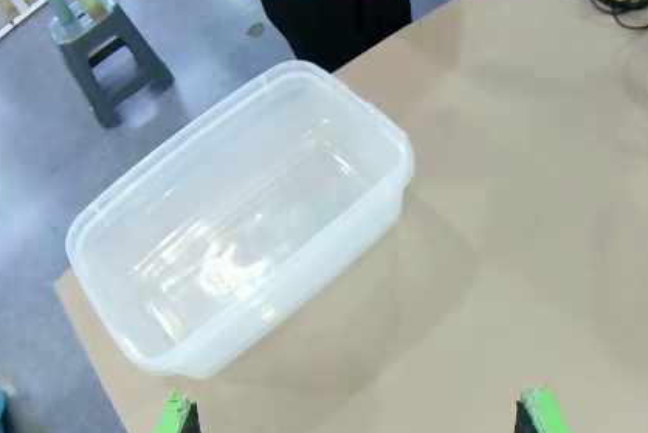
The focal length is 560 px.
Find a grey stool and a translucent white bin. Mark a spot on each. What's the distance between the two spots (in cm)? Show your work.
Grey stool: at (87, 42), depth ≈ 167.2 cm
Translucent white bin: at (248, 211), depth ≈ 64.0 cm
Difference across the image ≈ 106.6 cm
Depth difference = 167.2 - 64.0 = 103.2 cm
Straight-line distance = sqrt(difference across the image^2 + depth difference^2) = sqrt(106.6^2 + 103.2^2) = 148.4 cm
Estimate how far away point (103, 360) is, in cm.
58.8
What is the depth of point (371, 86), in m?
0.713
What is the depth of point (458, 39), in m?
0.733
